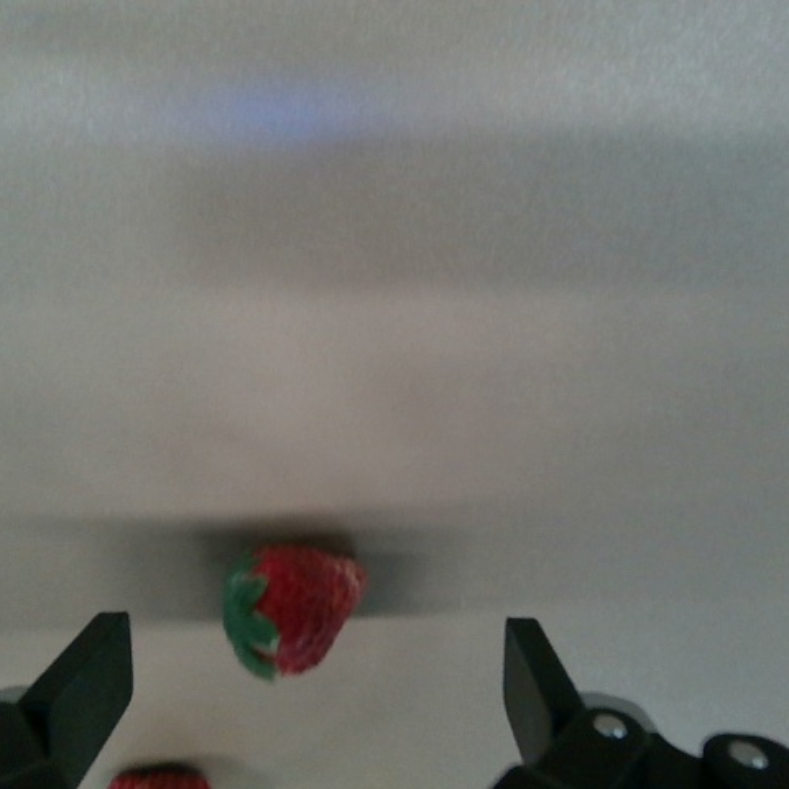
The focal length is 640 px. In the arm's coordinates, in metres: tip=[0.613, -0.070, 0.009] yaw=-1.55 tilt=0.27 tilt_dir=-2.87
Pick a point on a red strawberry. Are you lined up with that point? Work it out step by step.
Red strawberry: pixel (290, 599)
Where the gripper would land: (323, 628)
Error right in the picture: about -0.008 m
Error up in the picture: about 0.016 m
Picture right, in the arm's axes = (cos(yaw), sin(yaw)) = (cos(-1.55), sin(-1.55)) = (0.021, -1.000)
Picture up, in the arm's axes = (-sin(yaw), cos(yaw)) = (1.000, 0.021)
Move = error right * picture right + error up * picture up = -0.008 * (0.021, -1.000) + 0.016 * (1.000, 0.021) = (0.016, 0.008) m
Goal = tip + move = (0.613, -0.070) + (0.016, 0.008) = (0.629, -0.062) m
Distance to move = sqrt(0.016^2 + 0.008^2) = 0.018 m
Lined up (within 0.02 m)? 0.018 < 0.02, so yes
